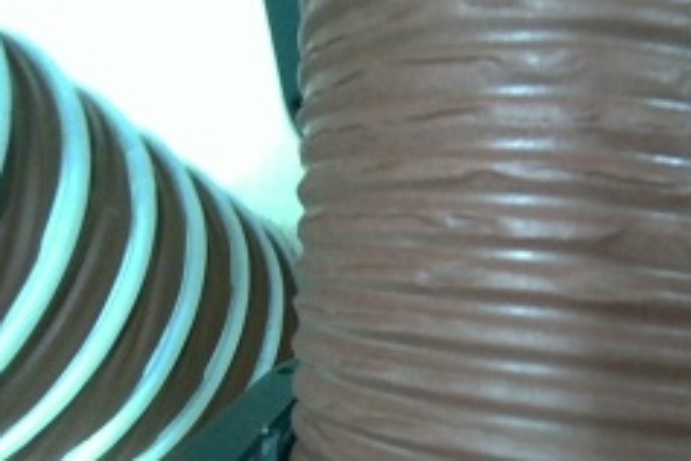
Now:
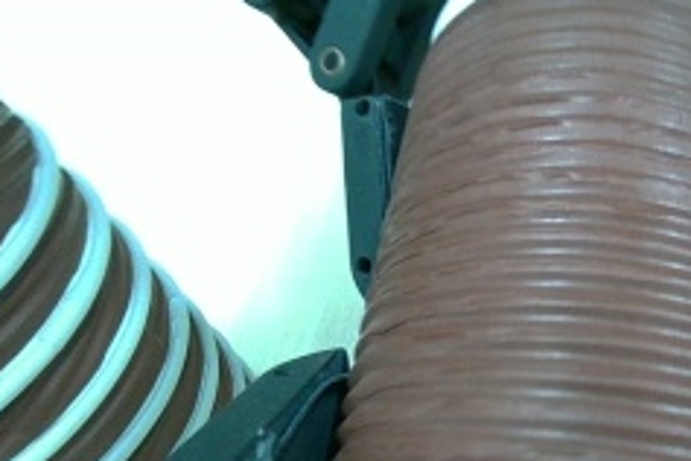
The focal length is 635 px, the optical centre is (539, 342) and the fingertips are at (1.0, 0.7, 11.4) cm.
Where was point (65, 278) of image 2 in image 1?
out of view
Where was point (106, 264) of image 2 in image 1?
[8, 119]
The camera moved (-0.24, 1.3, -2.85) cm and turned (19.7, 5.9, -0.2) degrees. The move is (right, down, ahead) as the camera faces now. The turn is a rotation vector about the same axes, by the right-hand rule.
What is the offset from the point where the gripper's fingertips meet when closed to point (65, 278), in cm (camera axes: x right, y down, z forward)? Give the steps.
In image 1: out of view, so can't triangulate
Depth ≈ 11.1 cm
Right of the camera = (x - centre x) * depth / focal length = (65 - 539) * 11.1 / 635 = -8.3 cm
Down from the camera = (y - centre y) * depth / focal length = (278 - 342) * 11.1 / 635 = -1.1 cm
Offset = (right, down, depth) - fingertips = (-8.3, -1.1, 11.1) - (1.0, 0.7, 11.4) = (-9.3, -1.8, -0.3) cm
Is that point where the fingertips would close? no
